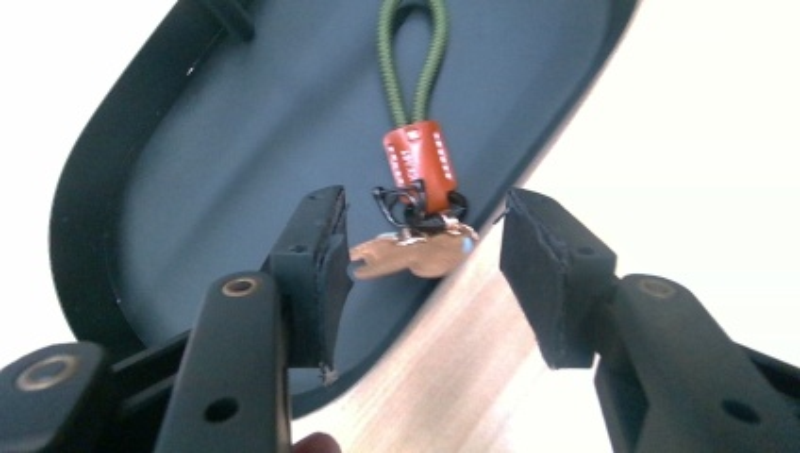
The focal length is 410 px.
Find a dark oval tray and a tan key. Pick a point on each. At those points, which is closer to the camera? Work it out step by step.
Dark oval tray: pixel (189, 170), depth ≈ 19.4 cm
Tan key: pixel (406, 257), depth ≈ 15.5 cm
Depths: 15.5 < 19.4
Closer: tan key
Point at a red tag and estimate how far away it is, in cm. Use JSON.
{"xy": [421, 163], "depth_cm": 17.5}
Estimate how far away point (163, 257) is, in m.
0.194
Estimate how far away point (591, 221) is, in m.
0.182
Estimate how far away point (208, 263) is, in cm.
19.3
